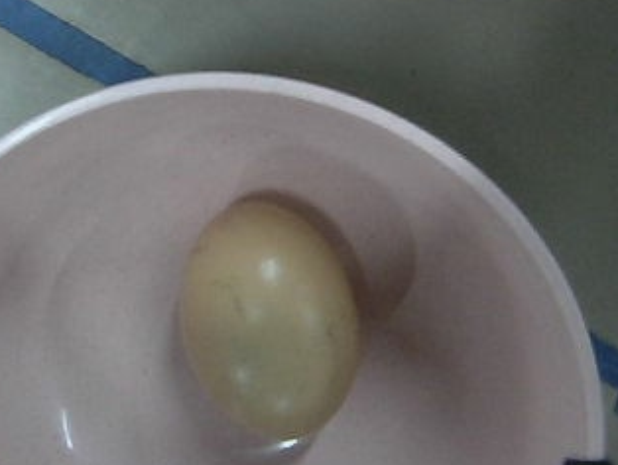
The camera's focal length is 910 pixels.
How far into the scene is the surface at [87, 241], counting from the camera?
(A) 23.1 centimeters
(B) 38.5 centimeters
A
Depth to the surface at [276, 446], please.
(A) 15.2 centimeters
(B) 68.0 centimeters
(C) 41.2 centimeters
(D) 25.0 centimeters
D
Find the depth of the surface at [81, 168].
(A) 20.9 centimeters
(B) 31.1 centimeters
A
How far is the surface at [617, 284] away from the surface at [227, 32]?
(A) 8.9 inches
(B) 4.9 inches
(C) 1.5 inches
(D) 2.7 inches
B
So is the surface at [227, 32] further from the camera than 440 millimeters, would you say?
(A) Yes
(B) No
B
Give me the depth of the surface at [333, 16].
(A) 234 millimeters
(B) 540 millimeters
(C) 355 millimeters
A
